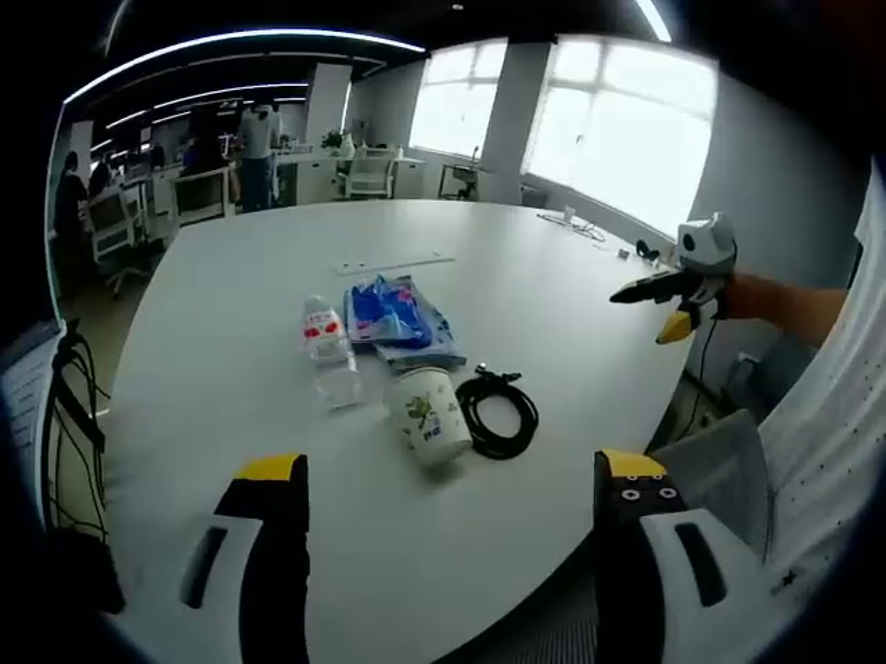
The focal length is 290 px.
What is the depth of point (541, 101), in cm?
222.5
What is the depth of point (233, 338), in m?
0.34
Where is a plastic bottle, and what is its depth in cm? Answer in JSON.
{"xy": [327, 346], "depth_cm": 30.4}
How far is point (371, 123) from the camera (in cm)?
469.0
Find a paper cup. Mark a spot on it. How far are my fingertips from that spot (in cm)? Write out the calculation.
Where the fingertips would meet: at (445, 440), depth ≈ 12.4 cm
Paper cup: at (422, 404), depth ≈ 26.3 cm
Ahead = object depth - fingertip depth = 26.3 - 12.4 = 13.9 cm
Right of the fingertips ≈ -2.4 cm
Down from the fingertips ≈ 2.0 cm
Distance = √(ahead² + right² + down²) = √(13.9² + (-2.4)² + 2.0²) = 14.2 cm
